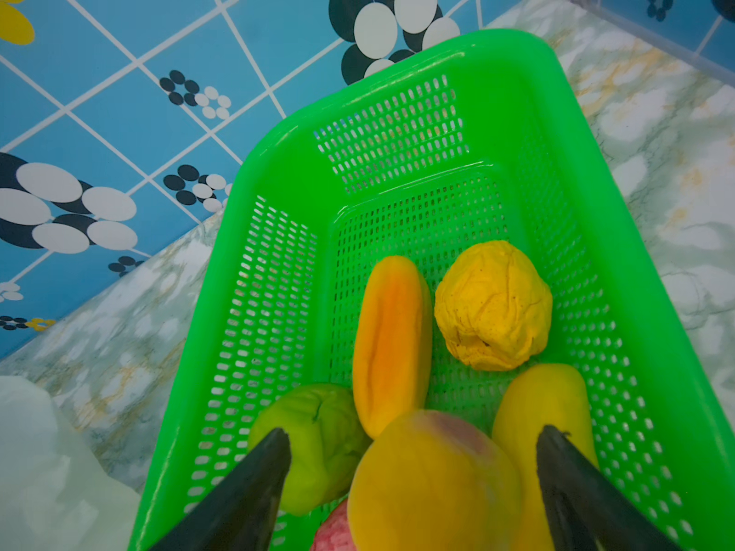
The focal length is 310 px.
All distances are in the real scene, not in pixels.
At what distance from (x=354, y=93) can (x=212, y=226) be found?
0.990ft

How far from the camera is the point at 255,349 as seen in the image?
0.244 meters

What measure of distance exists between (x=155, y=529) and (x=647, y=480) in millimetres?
233

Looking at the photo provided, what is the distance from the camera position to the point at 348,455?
7.47 inches

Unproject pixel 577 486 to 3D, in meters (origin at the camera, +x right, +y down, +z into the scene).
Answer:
(0.047, 0.045, 0.064)

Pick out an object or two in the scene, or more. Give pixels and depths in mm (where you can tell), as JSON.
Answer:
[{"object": "green fruit", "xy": [322, 443], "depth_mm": 184}, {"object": "round yellow-orange fruit", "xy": [432, 481]}, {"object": "green basket", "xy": [389, 124], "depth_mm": 271}, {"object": "wrinkled yellow ball", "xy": [494, 306], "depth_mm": 160}]

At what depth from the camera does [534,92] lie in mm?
179

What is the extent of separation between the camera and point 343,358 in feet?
0.887

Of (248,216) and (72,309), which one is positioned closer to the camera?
(248,216)

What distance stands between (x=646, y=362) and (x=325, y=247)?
0.278 metres

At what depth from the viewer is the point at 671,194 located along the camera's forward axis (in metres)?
0.191

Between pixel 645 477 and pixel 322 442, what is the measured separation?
0.155 m

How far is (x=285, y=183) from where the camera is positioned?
0.303 metres

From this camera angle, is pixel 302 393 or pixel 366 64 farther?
pixel 366 64

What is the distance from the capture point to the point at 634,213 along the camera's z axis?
19.9cm

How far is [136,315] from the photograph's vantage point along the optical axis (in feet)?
1.521

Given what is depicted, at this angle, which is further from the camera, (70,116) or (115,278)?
(115,278)

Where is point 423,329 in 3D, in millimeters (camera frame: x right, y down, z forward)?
(39, 34, 204)
